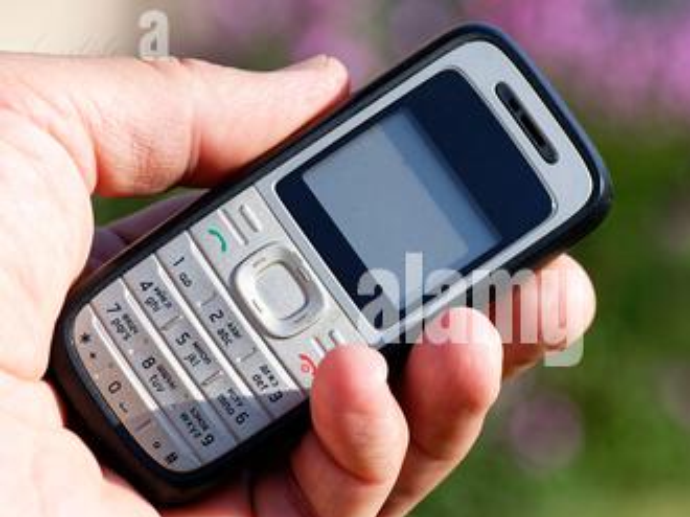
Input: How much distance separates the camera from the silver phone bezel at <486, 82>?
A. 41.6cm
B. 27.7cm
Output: A
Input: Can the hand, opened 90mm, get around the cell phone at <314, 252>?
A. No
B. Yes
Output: B
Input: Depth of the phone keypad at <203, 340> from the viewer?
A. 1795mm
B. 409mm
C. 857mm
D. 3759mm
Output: B
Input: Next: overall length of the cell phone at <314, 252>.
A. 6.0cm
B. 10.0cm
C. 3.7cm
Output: B
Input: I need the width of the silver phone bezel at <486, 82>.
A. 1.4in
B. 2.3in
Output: A
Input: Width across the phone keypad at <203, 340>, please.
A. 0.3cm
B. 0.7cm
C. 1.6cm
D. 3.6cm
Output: D
